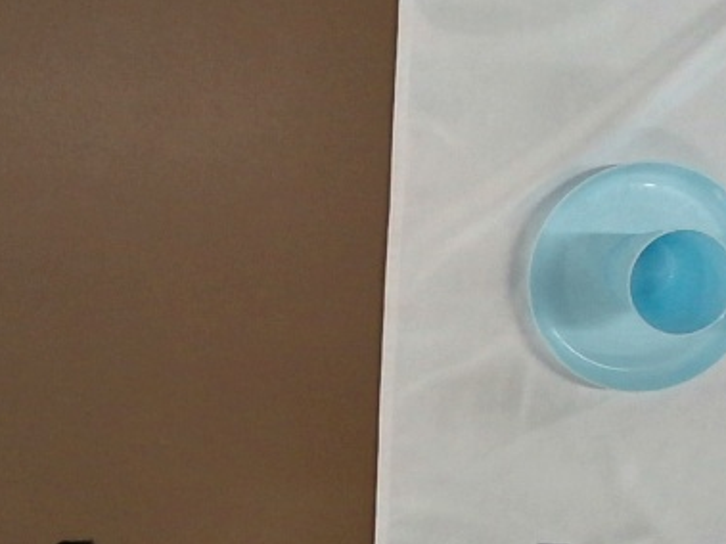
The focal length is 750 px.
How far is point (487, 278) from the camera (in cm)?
60.5
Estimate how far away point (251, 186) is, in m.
0.599
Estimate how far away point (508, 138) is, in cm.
58.6
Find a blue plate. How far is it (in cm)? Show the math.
Pixel: (617, 351)
Opposite edges: (644, 163), (644, 389)
Size in pixels = 389 − 163 = 226 px
Actual size ≈ 18.3 cm
Depth = focal length × actual size / size in pixels = 750 × 18.3 / 226 = 60.7 cm
